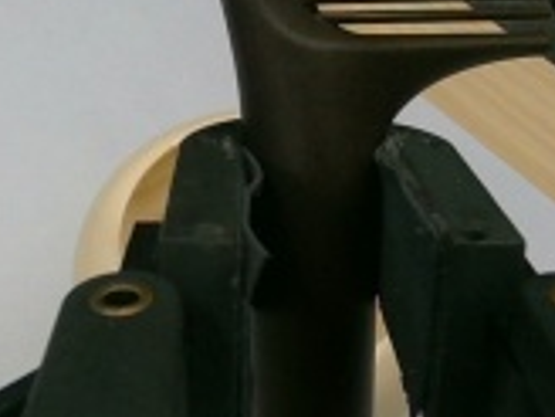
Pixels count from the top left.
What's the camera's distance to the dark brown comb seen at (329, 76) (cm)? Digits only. 9.3
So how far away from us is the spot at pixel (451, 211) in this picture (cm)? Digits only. 8.2
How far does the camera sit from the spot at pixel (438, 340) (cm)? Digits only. 7.9
